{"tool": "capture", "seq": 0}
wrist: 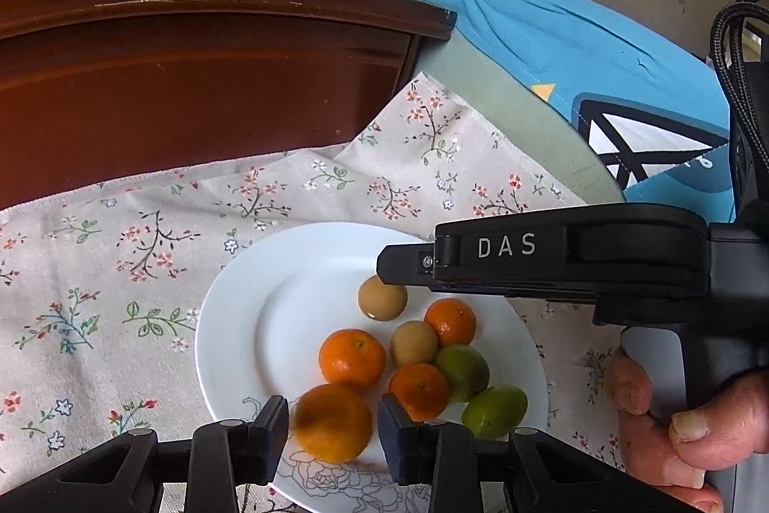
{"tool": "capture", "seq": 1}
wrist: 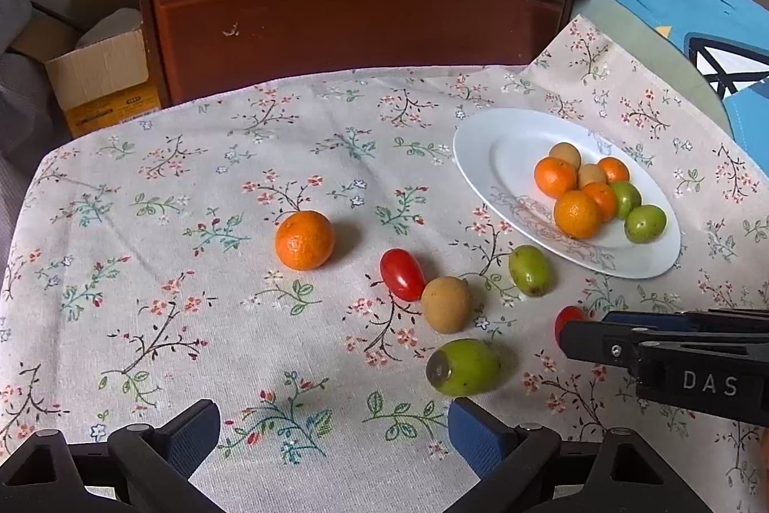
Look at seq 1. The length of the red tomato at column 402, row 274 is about 0.031 m.
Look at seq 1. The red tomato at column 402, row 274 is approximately 0.021 m in width.
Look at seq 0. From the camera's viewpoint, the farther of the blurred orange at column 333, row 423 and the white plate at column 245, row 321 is the white plate.
